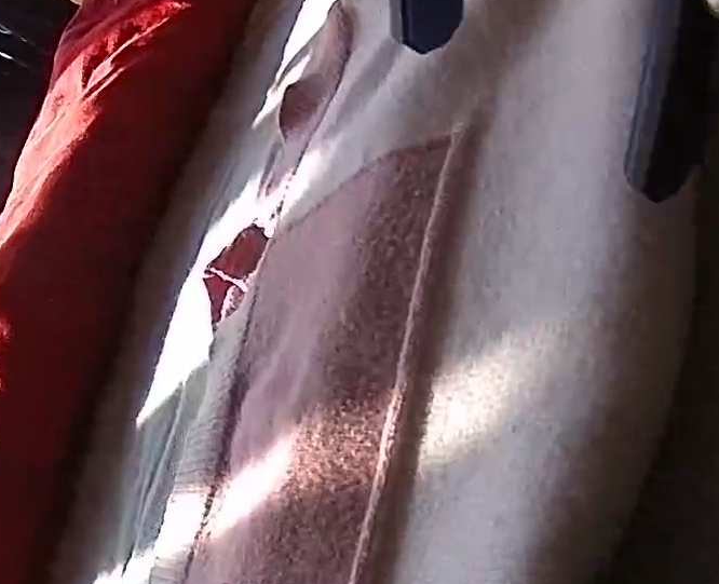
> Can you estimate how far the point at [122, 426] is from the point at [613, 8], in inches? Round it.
18
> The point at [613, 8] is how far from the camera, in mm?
195
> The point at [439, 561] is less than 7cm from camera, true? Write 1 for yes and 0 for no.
0
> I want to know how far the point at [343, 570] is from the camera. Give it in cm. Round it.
20
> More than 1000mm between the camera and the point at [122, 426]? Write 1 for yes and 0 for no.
0
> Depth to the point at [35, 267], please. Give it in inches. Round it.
25
